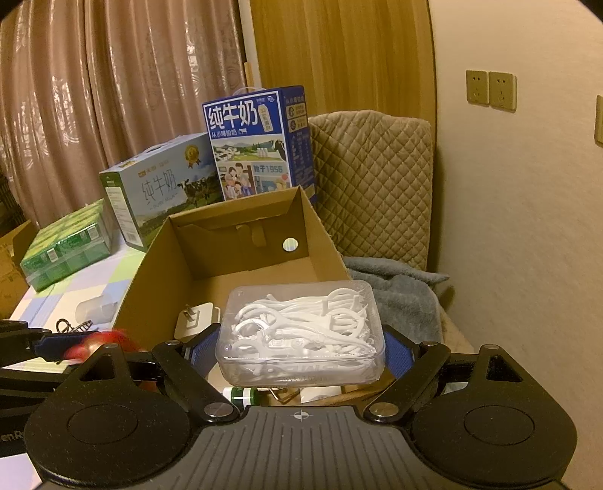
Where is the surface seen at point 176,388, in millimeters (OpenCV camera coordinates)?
(-34, 34, 65)

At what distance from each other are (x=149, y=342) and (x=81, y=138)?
1.602 metres

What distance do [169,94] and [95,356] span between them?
1520 mm

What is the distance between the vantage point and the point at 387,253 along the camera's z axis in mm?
799

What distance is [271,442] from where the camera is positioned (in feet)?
0.156

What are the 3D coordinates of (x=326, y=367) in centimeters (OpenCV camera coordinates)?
(1.0, 4.3, 10.9)

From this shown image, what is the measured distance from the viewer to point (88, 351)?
122mm

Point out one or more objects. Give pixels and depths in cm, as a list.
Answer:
- quilted chair [372,181]: 69.7 cm

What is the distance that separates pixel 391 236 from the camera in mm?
777

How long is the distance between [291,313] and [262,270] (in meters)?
0.330

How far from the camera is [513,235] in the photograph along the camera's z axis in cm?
52.5

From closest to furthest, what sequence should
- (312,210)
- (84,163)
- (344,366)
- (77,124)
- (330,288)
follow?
1. (344,366)
2. (330,288)
3. (312,210)
4. (77,124)
5. (84,163)

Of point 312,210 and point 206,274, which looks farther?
point 206,274

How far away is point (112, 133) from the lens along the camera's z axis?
1131 mm

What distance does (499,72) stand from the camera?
0.397m

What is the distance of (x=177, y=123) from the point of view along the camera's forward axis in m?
1.236

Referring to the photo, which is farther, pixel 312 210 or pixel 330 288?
pixel 312 210

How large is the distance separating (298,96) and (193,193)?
335 millimetres
